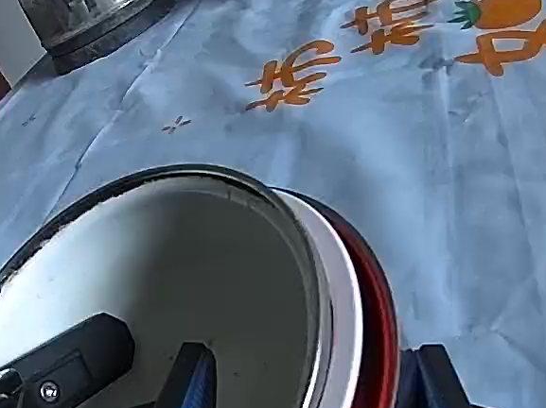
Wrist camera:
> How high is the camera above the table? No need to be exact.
roughly 14 cm
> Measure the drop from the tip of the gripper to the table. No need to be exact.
roughly 4 cm
